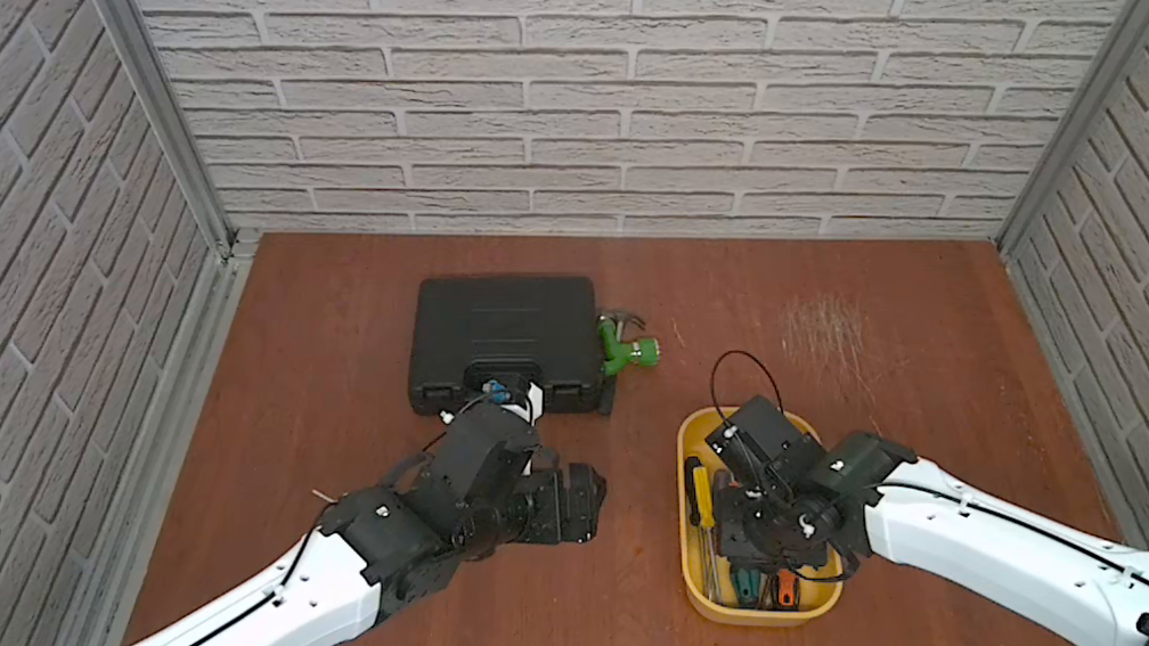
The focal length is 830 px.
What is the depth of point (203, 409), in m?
1.05
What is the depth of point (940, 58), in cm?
104.4
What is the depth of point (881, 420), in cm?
103.6
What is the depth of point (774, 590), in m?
0.88
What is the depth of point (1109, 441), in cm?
104.3
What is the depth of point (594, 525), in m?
0.71
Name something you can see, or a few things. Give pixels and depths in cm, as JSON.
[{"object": "green plastic nozzle tool", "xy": [618, 354], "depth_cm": 106.6}]
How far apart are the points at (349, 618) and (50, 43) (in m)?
0.71
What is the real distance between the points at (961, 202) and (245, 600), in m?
1.11
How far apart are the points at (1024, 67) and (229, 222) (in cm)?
112.5
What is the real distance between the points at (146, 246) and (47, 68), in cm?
27.0
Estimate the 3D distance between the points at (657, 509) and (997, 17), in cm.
72.1
